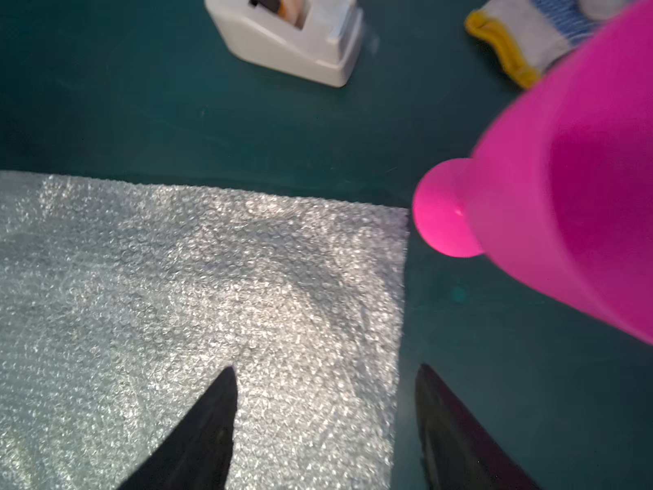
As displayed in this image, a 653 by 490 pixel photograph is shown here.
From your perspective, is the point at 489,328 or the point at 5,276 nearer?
the point at 489,328

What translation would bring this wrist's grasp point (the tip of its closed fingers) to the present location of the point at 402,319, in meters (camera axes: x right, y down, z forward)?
(0.064, 0.009, 0.133)

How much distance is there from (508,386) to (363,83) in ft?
0.845

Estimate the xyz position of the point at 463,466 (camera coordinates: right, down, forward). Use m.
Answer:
(0.035, 0.052, 0.072)

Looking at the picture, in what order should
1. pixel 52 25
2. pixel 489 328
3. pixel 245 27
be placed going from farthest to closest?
pixel 52 25 > pixel 489 328 > pixel 245 27

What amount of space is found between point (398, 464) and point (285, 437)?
9.5 cm

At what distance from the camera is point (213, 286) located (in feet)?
0.790

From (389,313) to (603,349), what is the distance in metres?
0.162

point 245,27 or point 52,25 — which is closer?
point 245,27

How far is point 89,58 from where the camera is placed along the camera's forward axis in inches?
9.90

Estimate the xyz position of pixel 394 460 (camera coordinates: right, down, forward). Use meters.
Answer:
(0.055, 0.164, 0.231)

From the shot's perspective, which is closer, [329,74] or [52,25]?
[329,74]

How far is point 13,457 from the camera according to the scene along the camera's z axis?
0.259 metres

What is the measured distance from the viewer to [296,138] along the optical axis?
0.773 feet

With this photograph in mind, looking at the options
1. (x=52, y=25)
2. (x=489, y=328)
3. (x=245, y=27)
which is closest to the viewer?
(x=245, y=27)

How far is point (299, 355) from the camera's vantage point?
0.774ft

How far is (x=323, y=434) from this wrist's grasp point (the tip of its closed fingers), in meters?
0.171

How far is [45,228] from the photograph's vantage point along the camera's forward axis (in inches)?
10.00

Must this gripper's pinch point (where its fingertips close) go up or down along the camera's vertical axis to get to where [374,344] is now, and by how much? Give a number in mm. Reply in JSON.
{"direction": "down", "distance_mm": 28}

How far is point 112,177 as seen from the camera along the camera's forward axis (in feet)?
0.818

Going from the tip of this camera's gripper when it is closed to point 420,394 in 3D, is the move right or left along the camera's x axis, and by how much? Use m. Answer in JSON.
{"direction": "right", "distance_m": 0.035}

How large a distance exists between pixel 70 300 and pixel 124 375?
8.4 centimetres

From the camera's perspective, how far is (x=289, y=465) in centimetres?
23.8

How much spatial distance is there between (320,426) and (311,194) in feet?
0.600

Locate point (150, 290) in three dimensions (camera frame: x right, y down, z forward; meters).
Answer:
(-0.160, 0.039, 0.246)

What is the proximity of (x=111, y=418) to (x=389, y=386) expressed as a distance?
0.253m

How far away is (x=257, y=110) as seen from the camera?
238 millimetres
